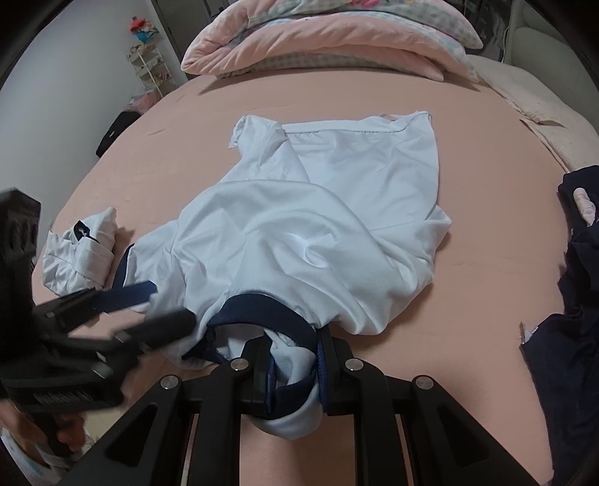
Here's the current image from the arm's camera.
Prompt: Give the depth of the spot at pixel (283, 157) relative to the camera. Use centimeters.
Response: about 26.6 centimetres

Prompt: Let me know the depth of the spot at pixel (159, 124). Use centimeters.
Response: about 57.5 centimetres

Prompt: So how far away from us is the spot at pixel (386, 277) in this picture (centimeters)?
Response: about 12.6 centimetres

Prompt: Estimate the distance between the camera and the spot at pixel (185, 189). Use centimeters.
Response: about 31.0 centimetres

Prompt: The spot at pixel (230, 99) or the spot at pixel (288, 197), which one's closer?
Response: the spot at pixel (288, 197)

